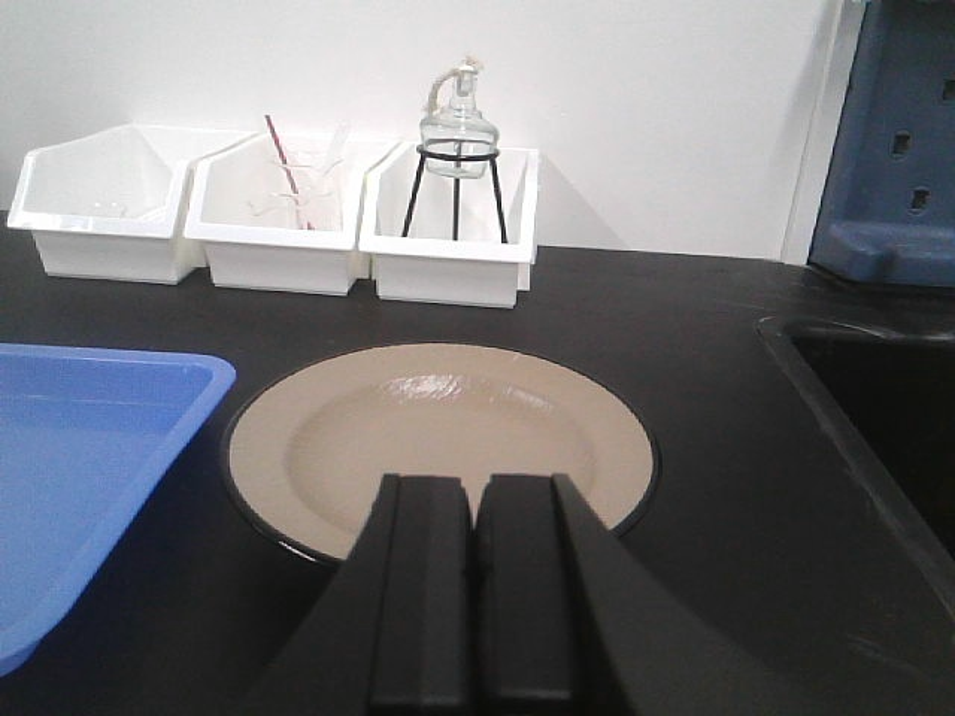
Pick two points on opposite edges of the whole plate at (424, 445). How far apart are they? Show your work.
Real size ≈ 21.8 cm
Edge pixels: (230, 468), (639, 420)
Size in pixels = √((639 - 230)² + (468 - 420)²) = 412 px
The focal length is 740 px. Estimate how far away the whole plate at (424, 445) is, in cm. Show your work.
Distance from the camera = focal length · real size / size in pixels = 740 · 21.8 / 412 = 39.2 cm
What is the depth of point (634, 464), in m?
0.380
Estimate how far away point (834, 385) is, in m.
0.583
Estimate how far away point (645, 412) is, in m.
0.521
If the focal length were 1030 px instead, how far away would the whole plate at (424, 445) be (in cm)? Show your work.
Distance from the camera = focal length · real size / size in pixels = 1030 · 21.8 / 412 = 54.5 cm
